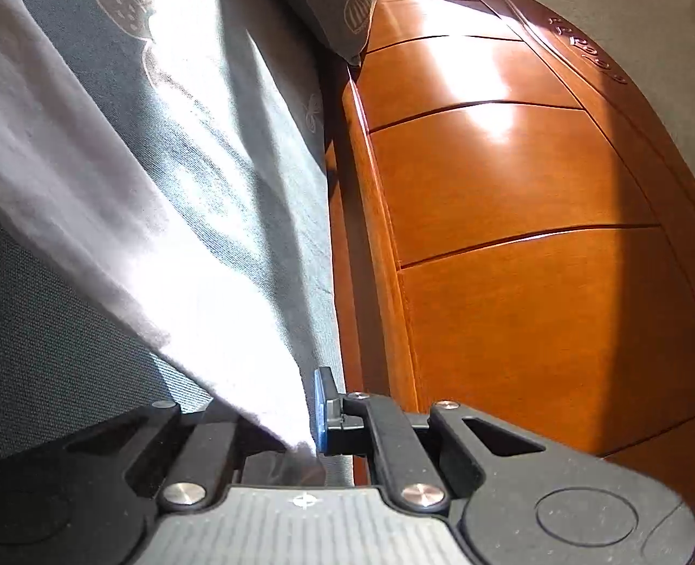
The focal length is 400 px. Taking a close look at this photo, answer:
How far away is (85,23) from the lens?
16.7cm

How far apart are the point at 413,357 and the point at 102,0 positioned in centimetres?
41.1

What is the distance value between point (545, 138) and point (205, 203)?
1.615 feet

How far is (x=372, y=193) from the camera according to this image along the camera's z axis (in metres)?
0.504

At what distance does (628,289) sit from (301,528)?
0.457 metres

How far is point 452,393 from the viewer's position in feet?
1.214

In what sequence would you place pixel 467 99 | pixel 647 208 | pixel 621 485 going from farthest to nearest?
pixel 467 99
pixel 647 208
pixel 621 485

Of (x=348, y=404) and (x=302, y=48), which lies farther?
(x=302, y=48)

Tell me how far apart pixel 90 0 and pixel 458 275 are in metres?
0.422

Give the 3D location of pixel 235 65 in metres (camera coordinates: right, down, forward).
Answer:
(-0.108, -0.221, 0.356)

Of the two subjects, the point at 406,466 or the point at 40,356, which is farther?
the point at 40,356

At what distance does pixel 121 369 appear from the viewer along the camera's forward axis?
0.148m

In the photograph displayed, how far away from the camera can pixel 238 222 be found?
0.912ft

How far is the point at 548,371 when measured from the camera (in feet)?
1.143

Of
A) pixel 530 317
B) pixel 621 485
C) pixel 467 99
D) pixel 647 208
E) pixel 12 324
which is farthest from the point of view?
pixel 467 99

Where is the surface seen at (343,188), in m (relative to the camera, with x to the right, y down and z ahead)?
(-0.004, -0.127, 0.540)

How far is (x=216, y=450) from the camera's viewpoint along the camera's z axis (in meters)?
0.070

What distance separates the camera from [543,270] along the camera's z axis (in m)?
0.405

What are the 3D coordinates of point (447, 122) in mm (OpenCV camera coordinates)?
(153, -236, 556)

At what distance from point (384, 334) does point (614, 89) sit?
0.701 metres

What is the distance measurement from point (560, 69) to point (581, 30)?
42.0 cm

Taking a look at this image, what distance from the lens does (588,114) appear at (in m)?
0.550
